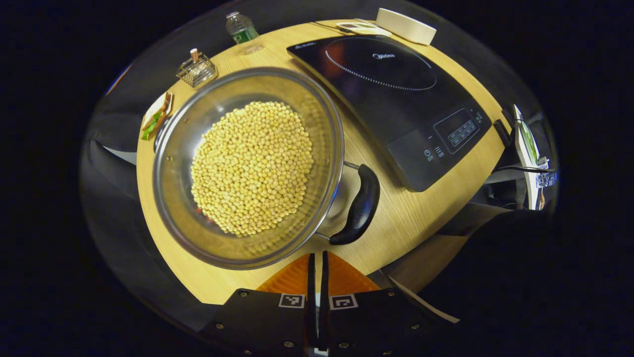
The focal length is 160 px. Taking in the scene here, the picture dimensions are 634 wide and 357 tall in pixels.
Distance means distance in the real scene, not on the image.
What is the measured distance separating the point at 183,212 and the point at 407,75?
1.307 ft

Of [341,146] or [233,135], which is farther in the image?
[233,135]

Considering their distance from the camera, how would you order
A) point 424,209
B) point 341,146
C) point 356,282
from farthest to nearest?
point 424,209 > point 341,146 > point 356,282

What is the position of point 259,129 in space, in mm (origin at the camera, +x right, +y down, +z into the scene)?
(-75, -79, 191)

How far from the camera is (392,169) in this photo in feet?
0.61

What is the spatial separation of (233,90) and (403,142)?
0.784 feet

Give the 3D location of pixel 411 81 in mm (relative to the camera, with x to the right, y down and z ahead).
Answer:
(136, -164, 152)

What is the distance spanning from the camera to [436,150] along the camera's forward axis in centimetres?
14.5

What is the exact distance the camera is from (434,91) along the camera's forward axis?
0.480 ft

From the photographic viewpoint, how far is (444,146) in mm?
143

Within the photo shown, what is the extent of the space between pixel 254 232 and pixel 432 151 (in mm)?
243

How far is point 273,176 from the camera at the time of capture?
0.19 m

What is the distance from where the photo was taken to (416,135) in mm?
148

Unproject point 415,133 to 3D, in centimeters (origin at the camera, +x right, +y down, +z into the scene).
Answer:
(11.4, -6.3, 14.9)

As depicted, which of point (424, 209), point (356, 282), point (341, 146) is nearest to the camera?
point (356, 282)

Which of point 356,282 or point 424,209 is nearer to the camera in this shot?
point 356,282

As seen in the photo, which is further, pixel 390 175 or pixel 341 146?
pixel 390 175

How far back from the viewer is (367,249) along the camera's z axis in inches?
7.25

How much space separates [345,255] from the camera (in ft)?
0.61

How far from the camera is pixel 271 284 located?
0.08 m

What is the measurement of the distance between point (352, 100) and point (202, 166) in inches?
9.16

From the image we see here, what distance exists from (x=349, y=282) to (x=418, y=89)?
264mm

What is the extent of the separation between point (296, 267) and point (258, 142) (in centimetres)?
17.0
